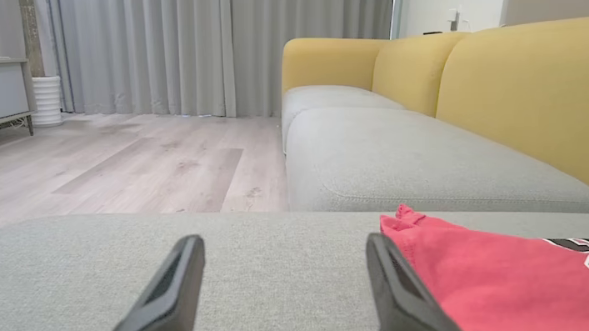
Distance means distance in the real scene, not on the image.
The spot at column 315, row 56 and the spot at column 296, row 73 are 0.18 meters apart.
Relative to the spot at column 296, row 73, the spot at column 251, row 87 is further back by 0.86 meters.
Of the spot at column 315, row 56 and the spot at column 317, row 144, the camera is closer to the spot at column 317, row 144.
